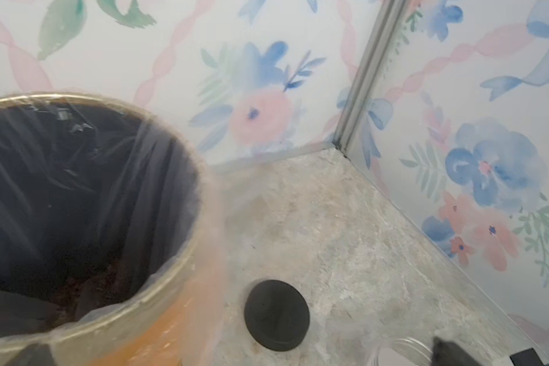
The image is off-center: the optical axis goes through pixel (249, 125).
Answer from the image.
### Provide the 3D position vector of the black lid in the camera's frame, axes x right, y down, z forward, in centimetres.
(4.3, 21.4, 51.2)

